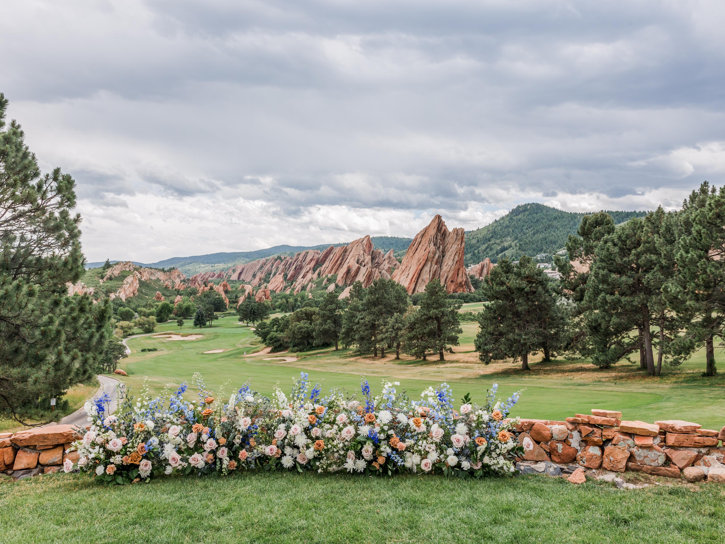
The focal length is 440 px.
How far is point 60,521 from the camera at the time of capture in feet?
15.9

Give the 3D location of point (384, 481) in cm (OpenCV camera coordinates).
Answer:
(31, 289, 604)

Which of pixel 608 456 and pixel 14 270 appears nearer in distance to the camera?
pixel 608 456

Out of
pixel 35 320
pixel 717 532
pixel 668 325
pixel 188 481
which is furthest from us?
pixel 668 325

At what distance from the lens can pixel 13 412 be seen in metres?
11.6

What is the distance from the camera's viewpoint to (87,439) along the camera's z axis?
20.2ft

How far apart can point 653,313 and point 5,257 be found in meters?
30.1

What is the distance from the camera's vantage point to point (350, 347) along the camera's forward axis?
189 feet

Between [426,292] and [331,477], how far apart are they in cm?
3336

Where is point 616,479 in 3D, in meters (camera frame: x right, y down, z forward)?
(3.45, 2.82, 5.96)

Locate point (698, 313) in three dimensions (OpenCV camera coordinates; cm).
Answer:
(1559, 195, 2030)

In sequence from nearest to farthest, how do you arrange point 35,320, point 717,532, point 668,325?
1. point 717,532
2. point 35,320
3. point 668,325

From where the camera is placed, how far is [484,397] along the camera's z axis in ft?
65.2

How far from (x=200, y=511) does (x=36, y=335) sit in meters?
8.14

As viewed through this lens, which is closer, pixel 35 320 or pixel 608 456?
pixel 608 456

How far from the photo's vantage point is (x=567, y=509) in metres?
5.04

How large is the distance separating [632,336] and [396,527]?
33.0 meters

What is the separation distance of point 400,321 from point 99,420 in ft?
131

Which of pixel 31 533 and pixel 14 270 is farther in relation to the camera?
pixel 14 270

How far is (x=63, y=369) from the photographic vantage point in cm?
1057

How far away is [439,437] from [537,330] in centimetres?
2550

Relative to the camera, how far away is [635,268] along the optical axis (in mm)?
24738

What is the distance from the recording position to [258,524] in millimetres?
4695
